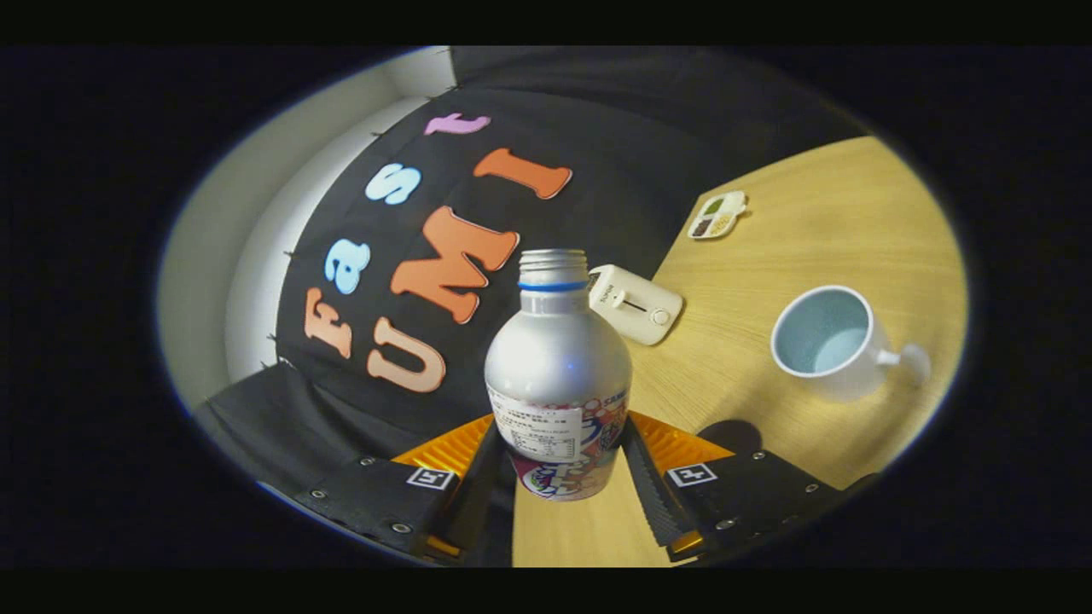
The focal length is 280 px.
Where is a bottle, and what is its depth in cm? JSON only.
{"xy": [559, 367], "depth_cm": 9.4}
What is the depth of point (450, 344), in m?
0.845
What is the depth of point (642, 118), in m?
0.584
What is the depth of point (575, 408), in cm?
9.4
